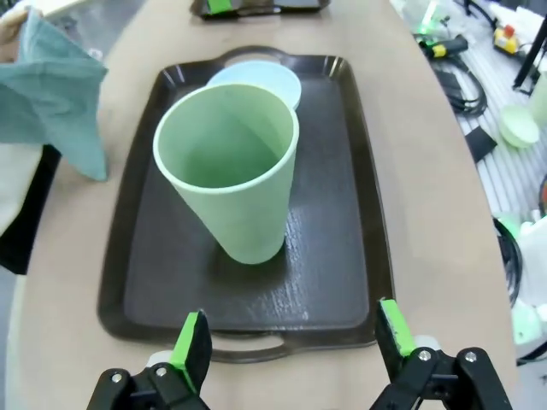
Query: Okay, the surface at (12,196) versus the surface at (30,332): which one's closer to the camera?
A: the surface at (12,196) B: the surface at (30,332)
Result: B
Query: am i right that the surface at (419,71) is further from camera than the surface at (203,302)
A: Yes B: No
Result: A
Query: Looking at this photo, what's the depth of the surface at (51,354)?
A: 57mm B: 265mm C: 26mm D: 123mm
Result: B
